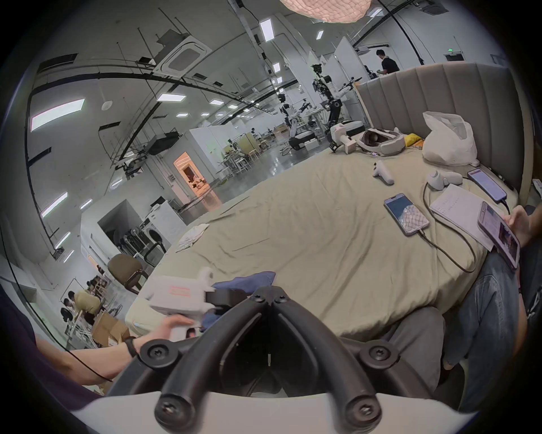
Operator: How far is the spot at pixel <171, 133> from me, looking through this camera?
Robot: 573.3 cm
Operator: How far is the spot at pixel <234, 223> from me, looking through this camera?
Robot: 84.9 cm
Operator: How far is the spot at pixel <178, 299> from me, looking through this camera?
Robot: 23.1 cm
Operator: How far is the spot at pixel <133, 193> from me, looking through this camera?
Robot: 545.2 cm
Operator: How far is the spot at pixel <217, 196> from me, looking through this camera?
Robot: 484.5 cm
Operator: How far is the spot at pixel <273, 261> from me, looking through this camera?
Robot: 46.0 cm
